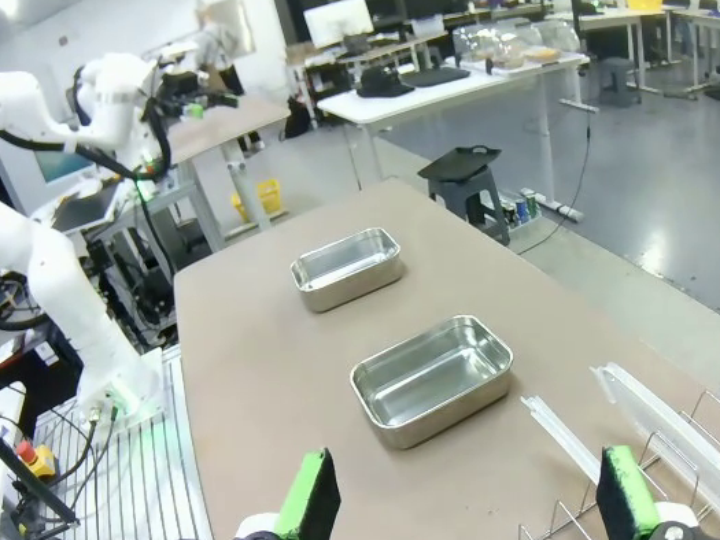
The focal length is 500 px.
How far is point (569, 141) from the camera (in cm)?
343.8
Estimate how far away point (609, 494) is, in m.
0.13
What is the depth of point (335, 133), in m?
4.58
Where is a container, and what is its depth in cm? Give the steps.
Location: (428, 383)
Opposite edges: (366, 414), (505, 345)
Span in the image = √((505 - 366)² + (414 - 345)²) = 155 px
True span ≈ 19.6 cm
Depth = focal length × true span / span in the image = 500 × 19.6 / 155 = 63.2 cm
